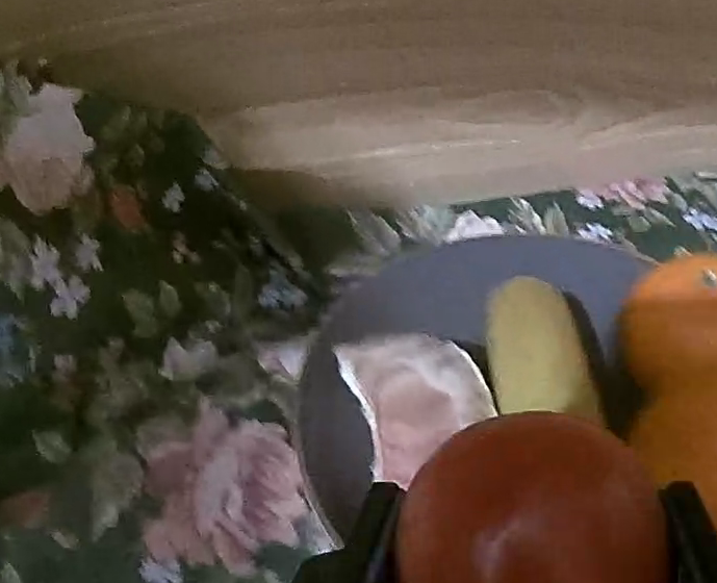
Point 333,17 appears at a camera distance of 275 millimeters.
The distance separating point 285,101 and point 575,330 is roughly 174 millimeters.
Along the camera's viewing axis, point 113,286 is 226 millimeters out.
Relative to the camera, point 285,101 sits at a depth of 297 millimeters.
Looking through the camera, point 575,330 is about 218 millimeters away.
